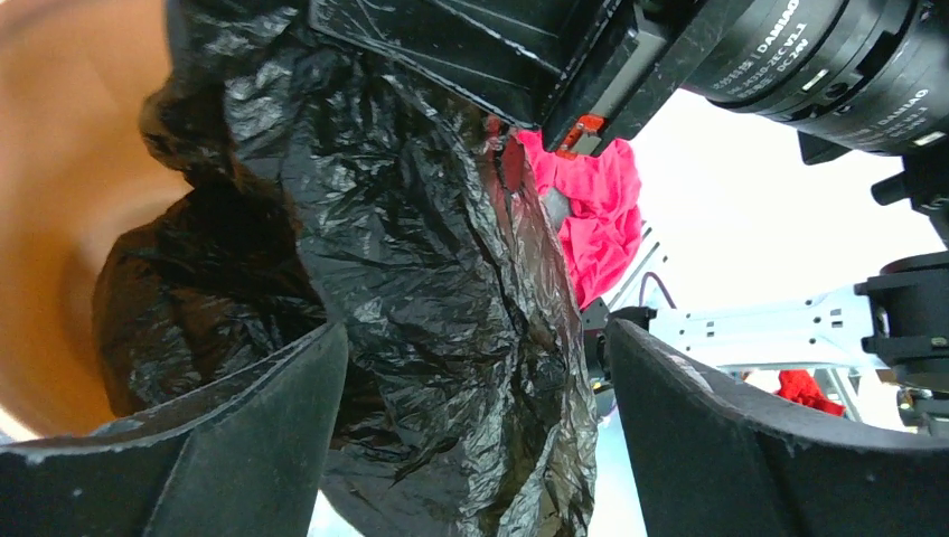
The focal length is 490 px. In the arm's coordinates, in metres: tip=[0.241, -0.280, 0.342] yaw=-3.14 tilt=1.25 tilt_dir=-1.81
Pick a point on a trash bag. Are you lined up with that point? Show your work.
Trash bag: at (360, 220)
Where the gripper would land if lowered vertically: (442, 338)
Gap right in the image ≈ -0.030 m
Gap up in the image ≈ 0.037 m
Image right, in the arm's axes = (cos(yaw), sin(yaw)) = (cos(-3.14), sin(-3.14)) = (-1.000, -0.002)
Image up, in the arm's axes = (-sin(yaw), cos(yaw)) = (0.002, -1.000)
Move = gap right × image right + gap up × image up = -0.030 × (-1.000, -0.002) + 0.037 × (0.002, -1.000) = (0.030, -0.037) m
Target = tip + move = (0.241, -0.280) + (0.030, -0.037) = (0.271, -0.317) m
Distance to move = √(0.030² + (-0.037)²) = 0.048 m
Lined up (within 0.02 m)? 0.048 ≥ 0.02, so no
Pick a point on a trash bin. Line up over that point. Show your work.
Trash bin: at (54, 33)
Where the gripper would land if lowered vertically: (442, 338)
Gap right in the image ≈ -0.133 m
Gap up in the image ≈ 0.125 m
Image right, in the arm's axes = (cos(yaw), sin(yaw)) = (cos(-3.14), sin(-3.14)) = (-1.000, -0.002)
Image up, in the arm's axes = (-sin(yaw), cos(yaw)) = (0.002, -1.000)
Move = gap right × image right + gap up × image up = -0.133 × (-1.000, -0.002) + 0.125 × (0.002, -1.000) = (0.133, -0.125) m
Target = tip + move = (0.241, -0.280) + (0.133, -0.125) = (0.374, -0.405) m
Distance to move = √(0.133² + (-0.125)²) = 0.183 m
Lined up before moving (within 0.02 m)? 0.183 ≥ 0.02, so no
